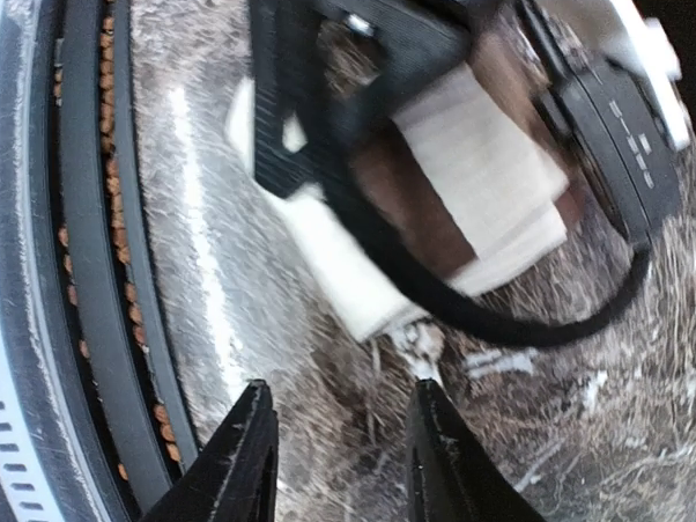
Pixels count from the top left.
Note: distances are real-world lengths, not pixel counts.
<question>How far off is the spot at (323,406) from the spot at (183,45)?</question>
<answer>about 0.161 meters</answer>
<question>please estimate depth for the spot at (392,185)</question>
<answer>about 0.138 meters</answer>
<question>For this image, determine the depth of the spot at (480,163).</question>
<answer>about 0.137 meters</answer>
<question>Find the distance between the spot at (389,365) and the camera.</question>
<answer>about 0.145 meters</answer>
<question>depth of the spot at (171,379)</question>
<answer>about 0.140 meters</answer>
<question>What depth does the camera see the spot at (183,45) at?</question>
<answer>about 0.145 meters</answer>
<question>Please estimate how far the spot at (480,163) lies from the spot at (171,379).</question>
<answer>about 0.143 meters</answer>
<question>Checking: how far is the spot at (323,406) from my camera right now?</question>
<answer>about 0.143 meters</answer>
